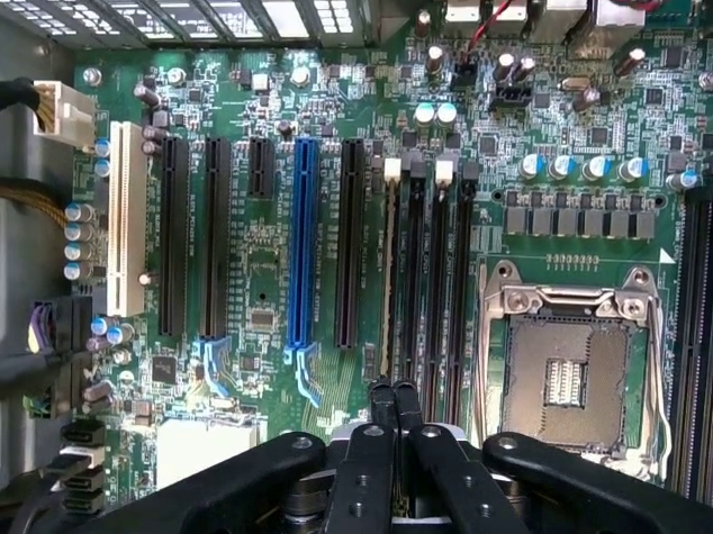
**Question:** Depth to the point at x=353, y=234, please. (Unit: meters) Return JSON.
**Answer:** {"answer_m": 0.192}

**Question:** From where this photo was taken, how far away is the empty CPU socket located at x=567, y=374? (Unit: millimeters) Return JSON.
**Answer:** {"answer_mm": 188}

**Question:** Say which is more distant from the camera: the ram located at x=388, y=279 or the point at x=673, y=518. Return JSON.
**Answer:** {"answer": "ram located at x=388, y=279"}

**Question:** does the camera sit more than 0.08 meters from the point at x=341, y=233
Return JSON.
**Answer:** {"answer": true}

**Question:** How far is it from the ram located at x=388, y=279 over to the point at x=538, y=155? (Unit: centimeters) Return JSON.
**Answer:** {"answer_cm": 7.9}

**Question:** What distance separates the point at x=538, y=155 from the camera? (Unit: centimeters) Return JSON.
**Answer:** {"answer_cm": 18.0}

